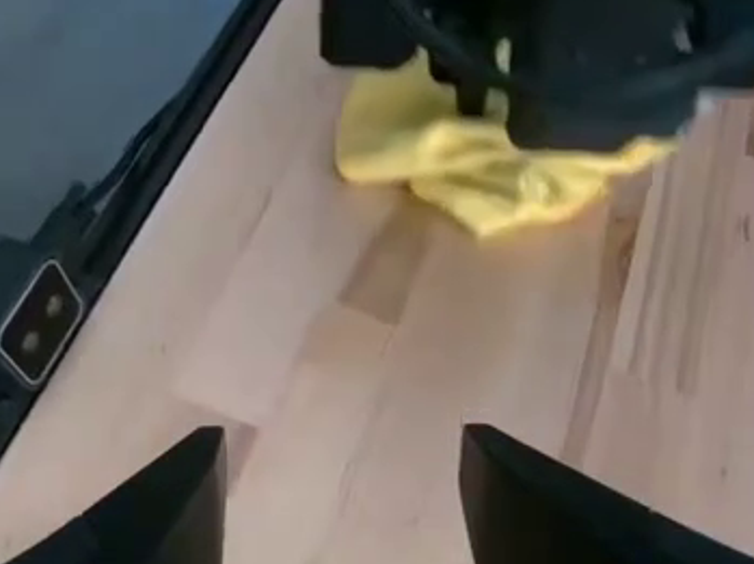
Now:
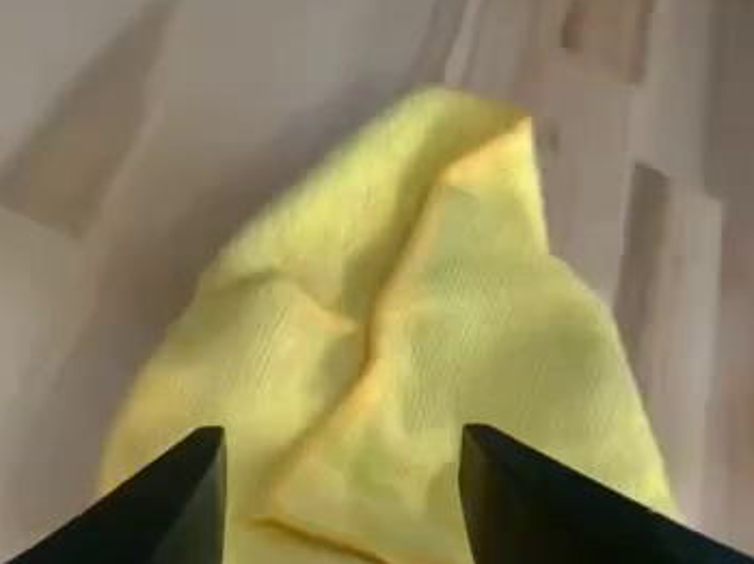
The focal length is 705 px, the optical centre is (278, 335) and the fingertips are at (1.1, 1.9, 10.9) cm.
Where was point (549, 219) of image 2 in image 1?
[745, 295]
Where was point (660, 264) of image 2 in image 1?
out of view
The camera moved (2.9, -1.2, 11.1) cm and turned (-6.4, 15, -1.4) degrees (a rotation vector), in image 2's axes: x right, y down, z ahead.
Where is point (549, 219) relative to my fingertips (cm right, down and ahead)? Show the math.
Same point in image 1: (745, 295)
Lens distortion: small, but the parallax is too slight for a reliable depth
Estimated depth ≈ 26.1 cm
Right of the camera = (x − centre x) × depth / focal length = (549 − 278) × 26.1 / 705 = 10.0 cm
Down from the camera = (y − centre y) × depth / focal length = (219 − 335) × 26.1 / 705 = -4.3 cm
Offset = (right, down, depth) − fingertips = (10.0, -4.3, 26.1) − (1.1, 1.9, 10.9) = (8.9, -6.2, 15.2) cm
Between the fingers? no
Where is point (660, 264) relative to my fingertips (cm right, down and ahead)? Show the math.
Same point in image 1: out of view, so can't triangulate
Estimated depth ≈ 26.9 cm
Right of the camera = (x − centre x) × depth / focal length = (660 − 278) × 26.9 / 705 = 14.6 cm
Down from the camera = (y − centre y) × depth / focal length = (264 − 335) × 26.9 / 705 = -2.7 cm
Offset = (right, down, depth) − fingertips = (14.6, -2.7, 26.9) − (1.1, 1.9, 10.9) = (13.5, -4.6, 16.0) cm
Between the fingers? no
